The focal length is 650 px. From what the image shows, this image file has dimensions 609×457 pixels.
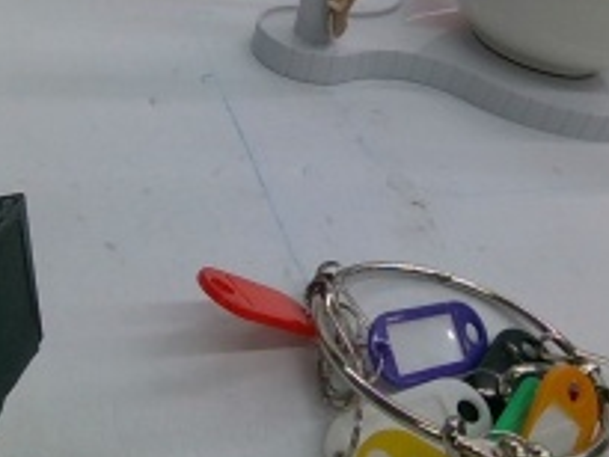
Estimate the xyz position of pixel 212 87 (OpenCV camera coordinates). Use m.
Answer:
(-0.043, -0.066, 0.296)

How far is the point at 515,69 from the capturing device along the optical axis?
0.345m

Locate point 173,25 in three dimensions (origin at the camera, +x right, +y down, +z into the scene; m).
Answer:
(-0.070, -0.108, 0.334)

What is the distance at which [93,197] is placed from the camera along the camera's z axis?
22.9 cm

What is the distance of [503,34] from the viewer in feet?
1.087

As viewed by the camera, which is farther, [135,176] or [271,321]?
[135,176]

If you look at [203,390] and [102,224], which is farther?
[102,224]

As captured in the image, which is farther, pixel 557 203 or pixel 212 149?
pixel 557 203

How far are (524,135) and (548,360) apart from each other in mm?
149

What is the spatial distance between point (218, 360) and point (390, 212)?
3.92 inches

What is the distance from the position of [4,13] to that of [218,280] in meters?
0.221

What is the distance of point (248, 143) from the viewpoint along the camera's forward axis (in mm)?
270

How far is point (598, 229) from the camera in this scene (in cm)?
27.7

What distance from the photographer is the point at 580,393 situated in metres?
0.181

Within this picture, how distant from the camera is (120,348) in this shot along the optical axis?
187 millimetres

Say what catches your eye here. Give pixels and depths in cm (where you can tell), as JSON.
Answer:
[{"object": "red tag", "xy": [253, 295], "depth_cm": 18.6}, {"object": "key ring", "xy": [458, 399]}]

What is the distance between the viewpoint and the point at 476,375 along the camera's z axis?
0.194m

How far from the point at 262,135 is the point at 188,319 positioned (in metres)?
0.105
